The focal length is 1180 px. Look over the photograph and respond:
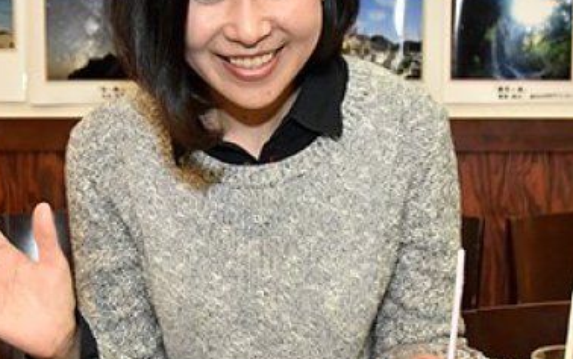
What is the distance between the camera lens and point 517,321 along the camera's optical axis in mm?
1715

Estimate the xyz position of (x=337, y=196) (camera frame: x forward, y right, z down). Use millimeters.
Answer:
(1704, 74, 24)

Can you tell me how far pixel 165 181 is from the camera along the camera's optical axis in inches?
67.8

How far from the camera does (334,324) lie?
5.53 feet

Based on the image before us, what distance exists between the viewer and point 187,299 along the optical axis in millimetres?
1680

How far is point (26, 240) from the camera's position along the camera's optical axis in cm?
255

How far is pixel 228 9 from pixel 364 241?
0.40 metres

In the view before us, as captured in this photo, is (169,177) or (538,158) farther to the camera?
(538,158)

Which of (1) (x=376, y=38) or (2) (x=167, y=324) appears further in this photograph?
(1) (x=376, y=38)

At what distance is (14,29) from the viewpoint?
113 inches

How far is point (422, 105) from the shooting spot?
70.3 inches

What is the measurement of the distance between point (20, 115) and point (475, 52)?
1110mm

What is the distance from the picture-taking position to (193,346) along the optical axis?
5.54 ft

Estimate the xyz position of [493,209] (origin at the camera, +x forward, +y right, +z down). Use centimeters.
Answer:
(288, 51, 7)

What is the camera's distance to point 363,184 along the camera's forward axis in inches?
67.4

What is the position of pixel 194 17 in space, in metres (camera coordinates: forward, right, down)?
(1.54, -0.12, -0.21)

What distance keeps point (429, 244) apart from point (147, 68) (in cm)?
49

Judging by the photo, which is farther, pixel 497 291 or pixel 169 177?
pixel 497 291

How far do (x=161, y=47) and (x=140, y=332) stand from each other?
1.46 feet

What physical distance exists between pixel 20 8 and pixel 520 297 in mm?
1368

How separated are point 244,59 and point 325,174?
0.79ft
